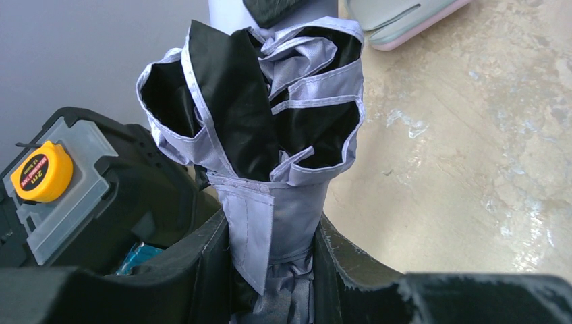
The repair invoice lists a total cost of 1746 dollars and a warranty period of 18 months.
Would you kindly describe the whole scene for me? A bunched-up piece of lilac and black fabric stands upright in the centre, with black gripper fingers at the bottom of the view. On the left is a black and grey object with a round yellow cap, and part of a pale object with a pinkish edge shows at the top. The floor on the right is a glossy, mottled beige.
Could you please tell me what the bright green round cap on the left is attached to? The round cap on the left is actually yellow, and it is attached to a grey and black object.
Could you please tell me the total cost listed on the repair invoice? The total cost listed on the repair invoice is 1746 dollars.
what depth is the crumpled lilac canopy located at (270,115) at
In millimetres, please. 88 mm.
